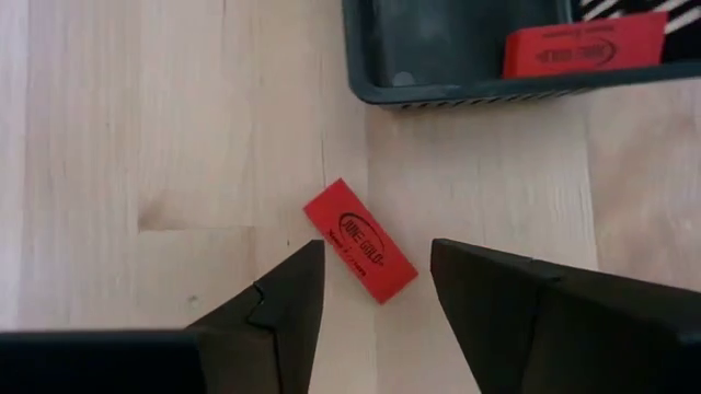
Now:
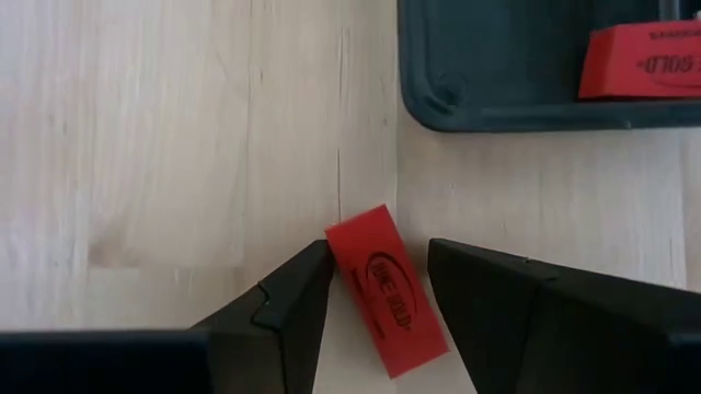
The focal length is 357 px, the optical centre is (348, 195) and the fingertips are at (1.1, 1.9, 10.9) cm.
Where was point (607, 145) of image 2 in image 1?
[527, 119]
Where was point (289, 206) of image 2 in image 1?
[287, 179]
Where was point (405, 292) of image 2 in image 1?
[372, 238]
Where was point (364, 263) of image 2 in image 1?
[337, 224]
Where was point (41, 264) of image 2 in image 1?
[103, 229]
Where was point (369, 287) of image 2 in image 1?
[345, 240]
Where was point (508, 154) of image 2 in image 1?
[451, 131]
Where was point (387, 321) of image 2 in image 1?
[364, 261]
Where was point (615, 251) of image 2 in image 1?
[538, 204]
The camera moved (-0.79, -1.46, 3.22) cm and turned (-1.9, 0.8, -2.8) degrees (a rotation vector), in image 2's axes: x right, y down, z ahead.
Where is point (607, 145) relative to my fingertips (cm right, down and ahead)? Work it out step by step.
In image 1: (527, 119)
Lens distortion: small
Without the rotation = (527, 119) rotated by (1.9, -0.8, 2.8) degrees = (526, 116)
Disparity in x = 526 - 607 = -81 px
Pixels from centre = 526 - 348 = 178 px
Depth = (focal length · move right - pixels from centre · move ahead) / disparity = (357 · (-0.79) - 178 · 3.22) / (-81) = (-282.03 - 573.16) / (-81) = -855.19 / (-81) = 10.6 cm
Right of the camera = (x - centre x) · depth / focal length = (607 - 348) · 10.6 / 357 = 7.7 cm
Down from the camera = (y - centre y) · depth / focal length = (145 - 195) · 10.6 / 357 = -1.5 cm
From the fingertips = (right, down, depth) - fingertips = (7.7, -1.5, 10.6) - (1.1, 1.9, 10.9) = (6.6, -3.4, -0.3) cm
Would the fingertips close on that exact spot? no
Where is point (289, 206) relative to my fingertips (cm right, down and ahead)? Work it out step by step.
In image 1: (287, 179)
Lens distortion: small
Without the rotation = (287, 179) rotated by (1.9, -0.8, 2.8) degrees = (283, 164)
Disparity in y = 164 - 206 = -42 px
Pixels from centre = 164 - 195 = -31 px
Depth = (focal length · move down - pixels from centre · move ahead) / disparity = (357 · (-1.46) - (-31) · 3.22) / (-42) = (-521.22 - (-99.82)) / (-42) = -421.4 / (-42) = 10.0 cm
Right of the camera = (x - centre x) · depth / focal length = (289 - 348) · 10.0 / 357 = -1.7 cm
Down from the camera = (y - centre y) · depth / focal length = (206 - 195) · 10.0 / 357 = 0.3 cm
From the fingertips = (right, down, depth) - fingertips = (-1.7, 0.3, 10.0) - (1.1, 1.9, 10.9) = (-2.8, -1.6, -0.9) cm
Would the fingertips close on that exact spot? maybe
